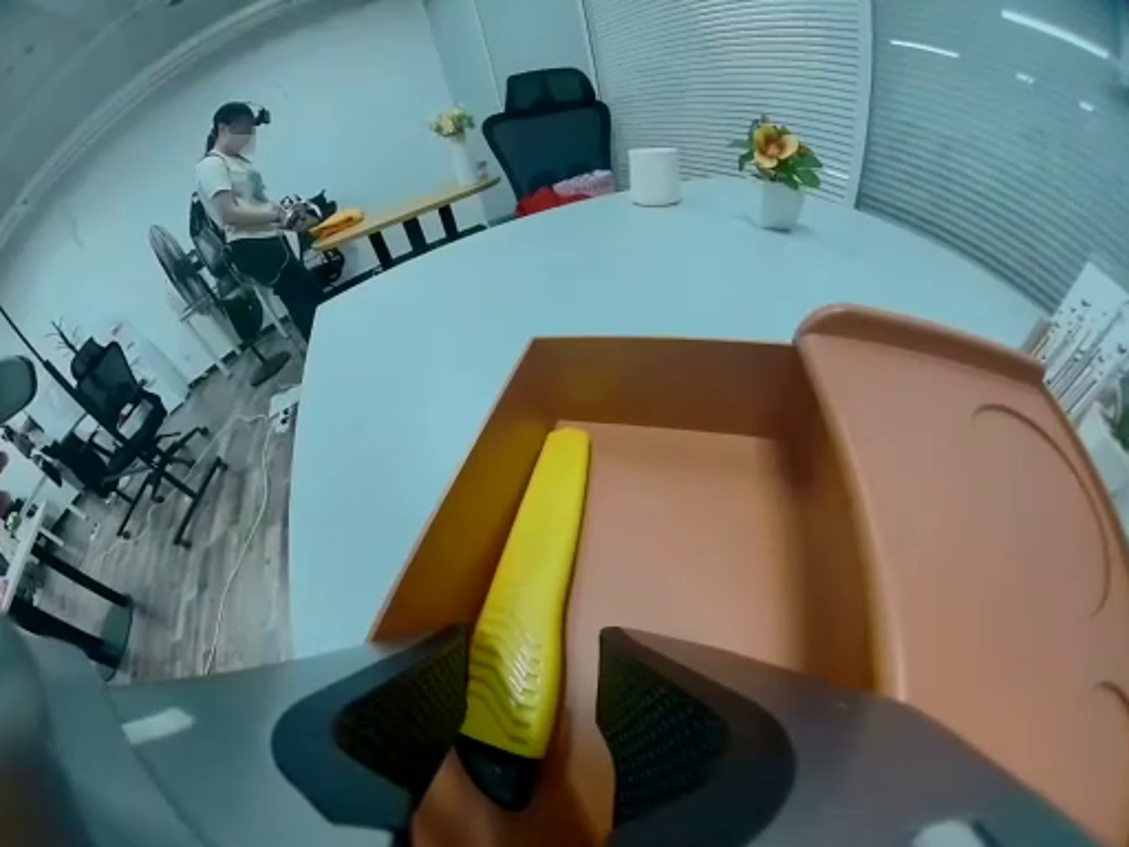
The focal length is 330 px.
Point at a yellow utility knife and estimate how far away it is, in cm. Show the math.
Pixel: (528, 565)
Edges: (483, 610), (564, 621)
Span in pixels = sqrt((564 - 483)^2 + (621 - 610)^2) = 82 px
Physical span: about 3.1 cm
Distance = focal length * physical span / span in pixels = 330 * 3.1 / 82 = 12.5 cm
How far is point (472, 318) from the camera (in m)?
0.30
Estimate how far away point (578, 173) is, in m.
1.07
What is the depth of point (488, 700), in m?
0.10
